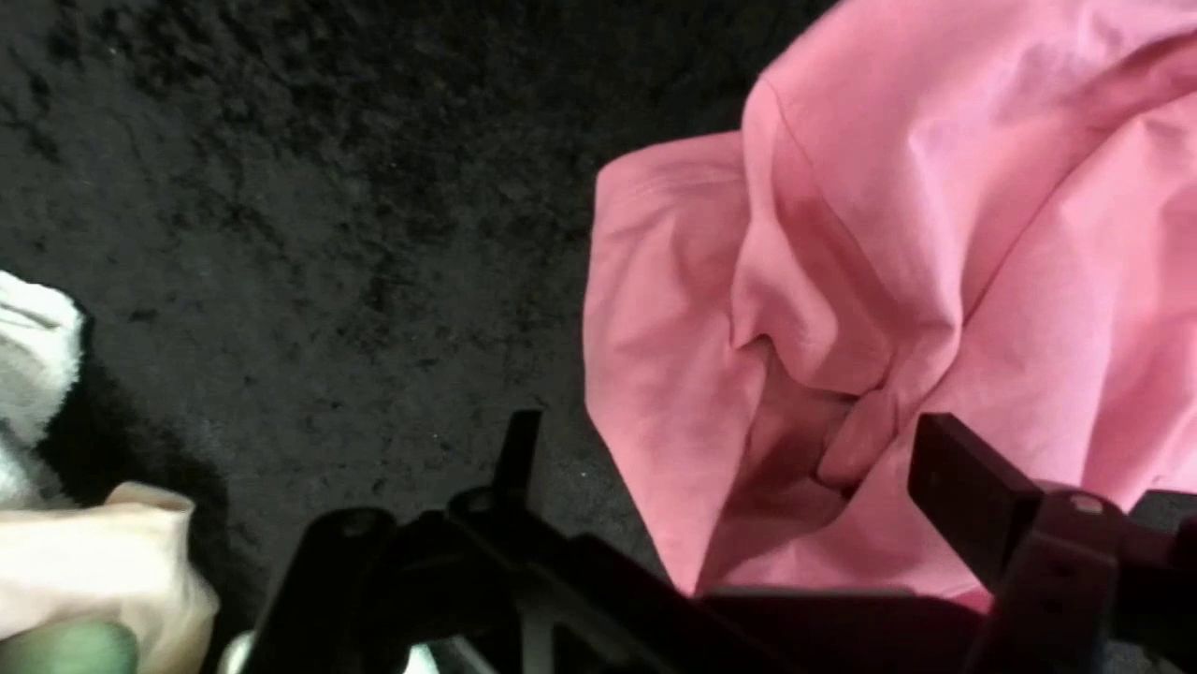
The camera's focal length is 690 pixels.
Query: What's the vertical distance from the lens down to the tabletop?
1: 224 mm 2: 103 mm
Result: 1
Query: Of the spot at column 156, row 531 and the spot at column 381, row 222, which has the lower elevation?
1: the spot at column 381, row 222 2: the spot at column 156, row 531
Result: 1
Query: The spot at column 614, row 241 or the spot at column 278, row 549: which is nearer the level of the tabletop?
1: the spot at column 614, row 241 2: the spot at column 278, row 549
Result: 2
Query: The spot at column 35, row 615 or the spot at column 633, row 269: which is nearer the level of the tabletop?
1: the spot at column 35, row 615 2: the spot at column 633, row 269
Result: 2
